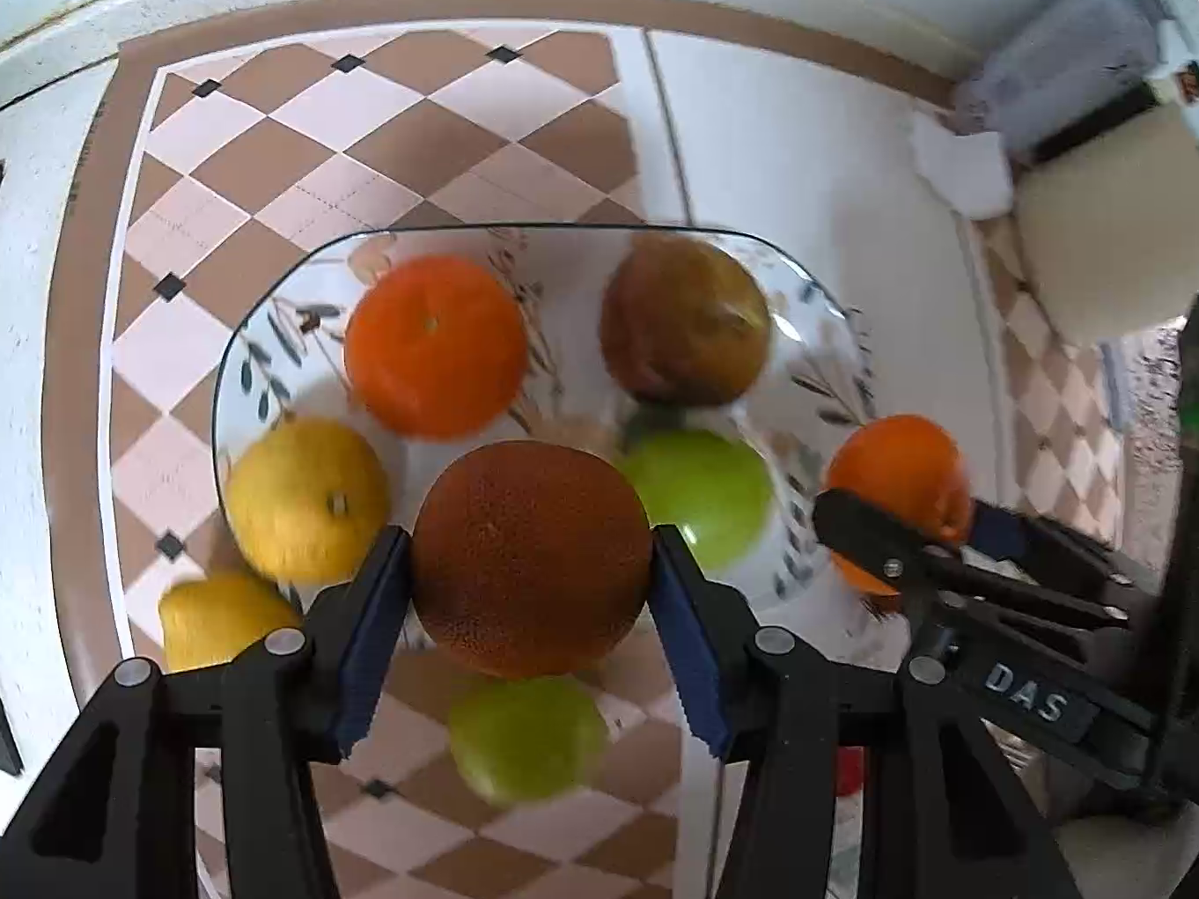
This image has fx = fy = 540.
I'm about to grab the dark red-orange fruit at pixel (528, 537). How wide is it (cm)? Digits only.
4.8
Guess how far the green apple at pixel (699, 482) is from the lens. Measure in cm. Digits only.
17.0
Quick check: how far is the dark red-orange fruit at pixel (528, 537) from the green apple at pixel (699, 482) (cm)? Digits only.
9.2
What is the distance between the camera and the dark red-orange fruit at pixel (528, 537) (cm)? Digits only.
9.7
